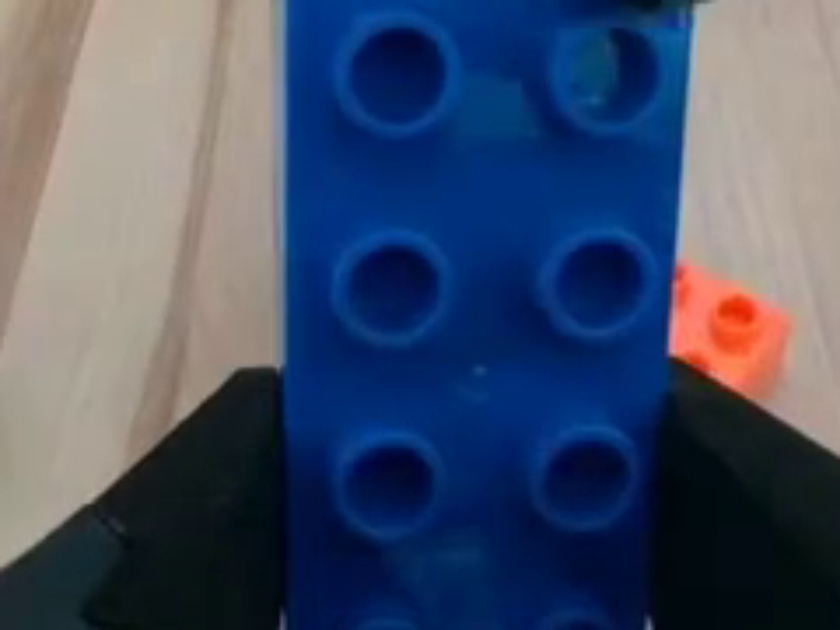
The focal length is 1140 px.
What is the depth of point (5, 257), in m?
0.287
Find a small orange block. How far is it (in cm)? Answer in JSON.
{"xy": [726, 327], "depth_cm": 21.1}
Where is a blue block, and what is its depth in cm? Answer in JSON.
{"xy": [477, 82], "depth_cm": 8.5}
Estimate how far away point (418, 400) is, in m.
0.088
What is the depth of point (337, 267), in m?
0.084
